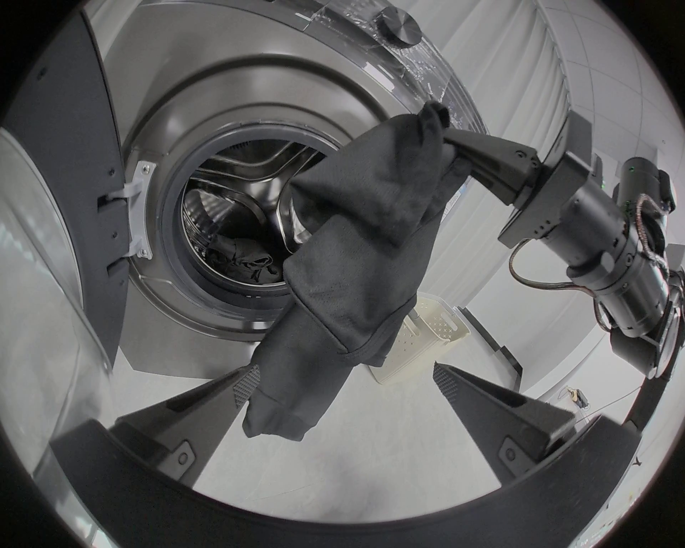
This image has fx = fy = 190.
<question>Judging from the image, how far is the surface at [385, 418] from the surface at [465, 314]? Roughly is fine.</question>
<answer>I'd say 2.1 meters.</answer>
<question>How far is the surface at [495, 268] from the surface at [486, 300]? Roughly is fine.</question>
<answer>I get 0.4 meters.</answer>
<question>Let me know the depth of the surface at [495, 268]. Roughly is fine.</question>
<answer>Maybe 1.7 meters.</answer>
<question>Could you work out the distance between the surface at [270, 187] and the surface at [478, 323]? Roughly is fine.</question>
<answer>Roughly 2.5 meters.</answer>
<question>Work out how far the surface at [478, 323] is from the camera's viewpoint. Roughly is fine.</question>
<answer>The surface at [478, 323] sits about 1.9 meters away.</answer>
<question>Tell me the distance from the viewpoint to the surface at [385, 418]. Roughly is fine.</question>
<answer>0.6 meters from the camera.</answer>
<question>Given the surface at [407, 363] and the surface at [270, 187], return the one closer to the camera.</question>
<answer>The surface at [270, 187] is in front.</answer>
